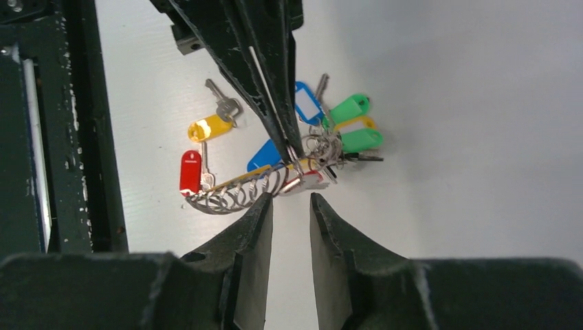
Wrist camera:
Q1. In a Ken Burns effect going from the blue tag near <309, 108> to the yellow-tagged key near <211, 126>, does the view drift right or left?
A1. left

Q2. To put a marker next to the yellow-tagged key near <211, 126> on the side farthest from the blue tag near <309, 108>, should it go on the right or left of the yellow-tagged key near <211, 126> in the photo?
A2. left

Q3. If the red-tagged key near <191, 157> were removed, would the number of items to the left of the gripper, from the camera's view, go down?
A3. yes

